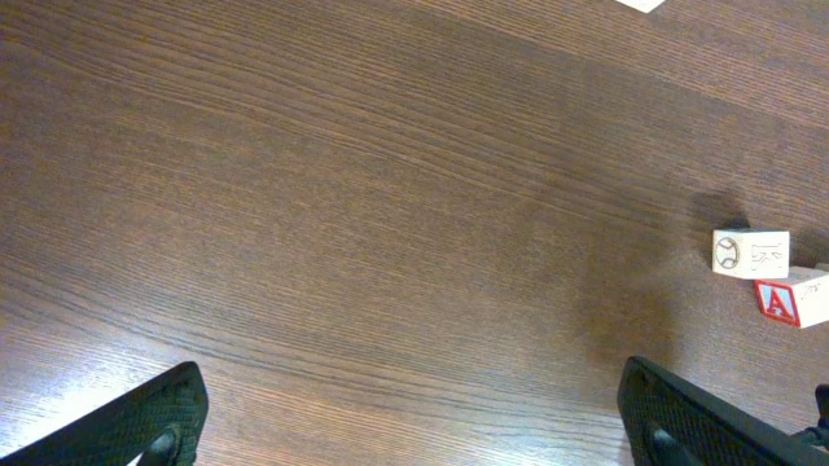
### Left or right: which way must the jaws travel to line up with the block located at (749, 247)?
right

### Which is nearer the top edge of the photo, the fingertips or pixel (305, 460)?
the fingertips

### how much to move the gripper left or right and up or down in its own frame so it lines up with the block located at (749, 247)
right: 21.7 centimetres, down: 5.5 centimetres

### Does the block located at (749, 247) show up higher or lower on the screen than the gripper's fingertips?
higher

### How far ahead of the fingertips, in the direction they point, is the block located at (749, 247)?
approximately 16.8 centimetres

